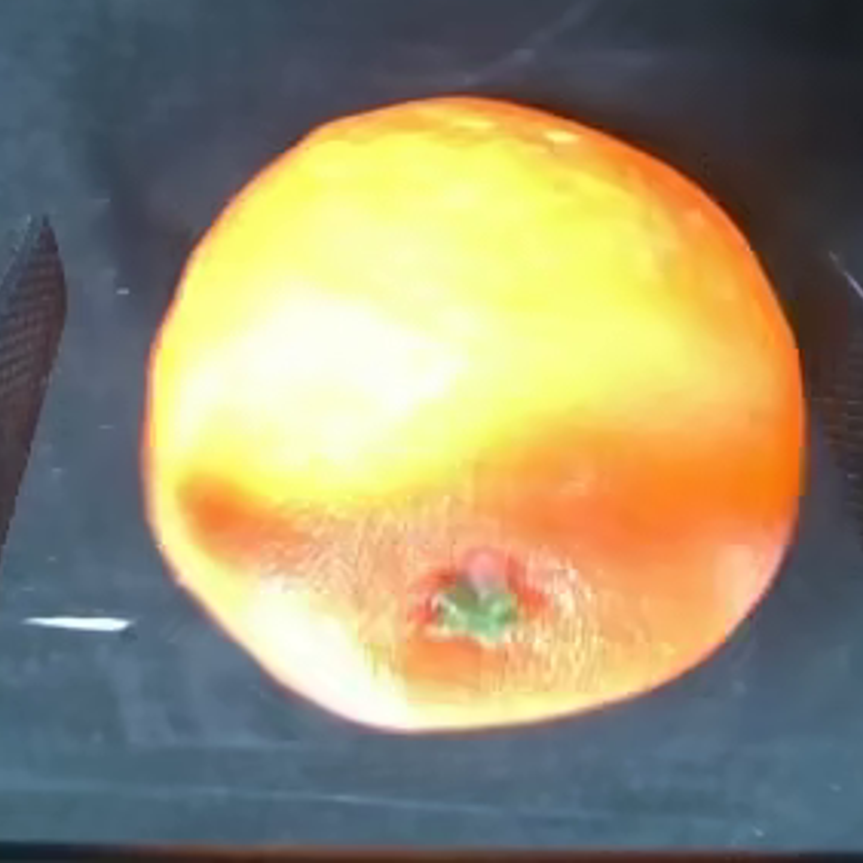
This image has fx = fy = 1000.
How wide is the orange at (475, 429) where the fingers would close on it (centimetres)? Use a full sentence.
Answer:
Edge to edge, the orange at (475, 429) spans 6.5 centimetres.
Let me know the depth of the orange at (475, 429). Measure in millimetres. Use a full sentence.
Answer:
The distance between the lens and the orange at (475, 429) is 87 millimetres.
